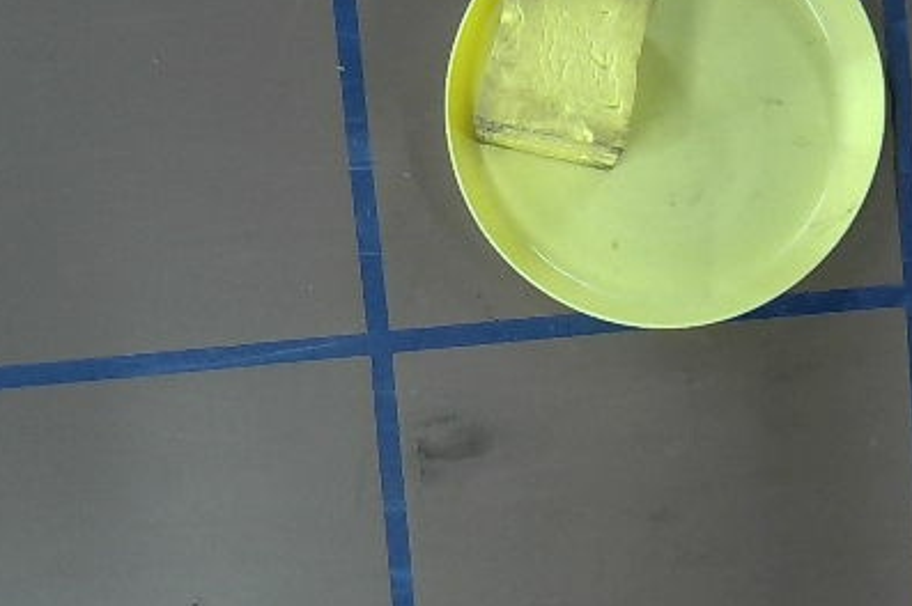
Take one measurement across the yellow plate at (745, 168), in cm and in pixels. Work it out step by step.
Physical size ≈ 18.4 cm
Opposite edges: (446, 105), (883, 105)
Size in pixels = 883 - 446 = 437 px
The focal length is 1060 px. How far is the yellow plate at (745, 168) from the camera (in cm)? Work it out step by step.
Depth = focal length × physical size / size in pixels = 1060 × 18.4 / 437 = 44.6 cm
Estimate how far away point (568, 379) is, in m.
0.47
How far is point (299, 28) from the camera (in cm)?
45.6
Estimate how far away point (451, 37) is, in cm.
45.6
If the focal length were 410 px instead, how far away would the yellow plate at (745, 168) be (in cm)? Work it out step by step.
Depth = focal length × physical size / size in pixels = 410 × 18.4 / 437 = 17.3 cm
